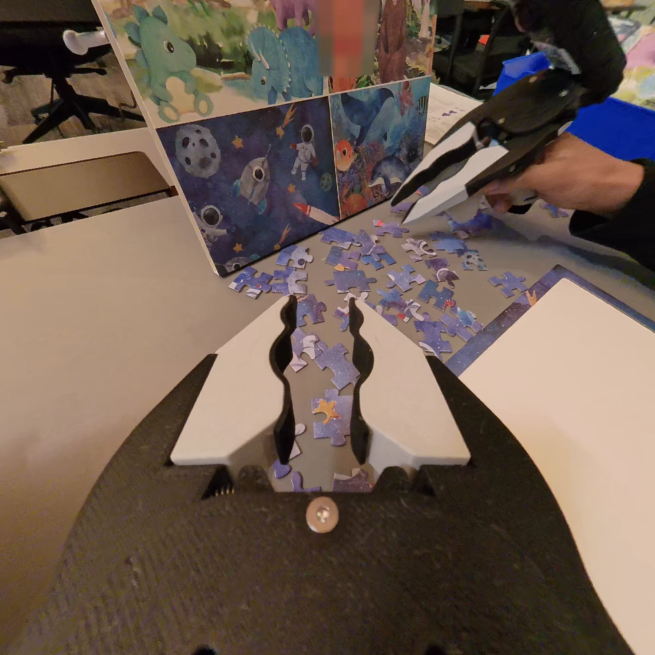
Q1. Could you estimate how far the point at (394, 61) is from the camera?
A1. 26.8 centimeters.

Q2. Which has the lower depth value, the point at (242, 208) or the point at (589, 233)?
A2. The point at (242, 208).

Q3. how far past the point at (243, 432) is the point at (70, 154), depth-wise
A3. 26.3 centimeters.

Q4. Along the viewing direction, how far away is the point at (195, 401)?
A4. 7.7 centimeters.

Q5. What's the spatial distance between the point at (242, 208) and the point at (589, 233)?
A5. 34.9 centimeters.

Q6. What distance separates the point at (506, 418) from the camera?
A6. 20.2 centimeters.

